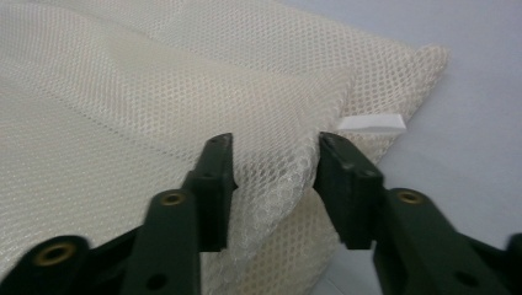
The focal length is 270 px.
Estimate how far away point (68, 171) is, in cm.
16.2
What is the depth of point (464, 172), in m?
0.14
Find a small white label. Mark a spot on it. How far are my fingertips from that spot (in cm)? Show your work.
Where the fingertips would meet: pixel (281, 167), depth ≈ 11.2 cm
Small white label: pixel (381, 123), depth ≈ 12.3 cm
Forward = object depth − fingertip depth = 12.3 − 11.2 = 1.1 cm
Right of the fingertips ≈ 4.7 cm
Down from the fingertips ≈ -2.0 cm
Distance = √(forward² + right² + down²) = √(1.1² + 4.7² + (-2.0)²) = 5.2 cm
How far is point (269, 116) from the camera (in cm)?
15.8
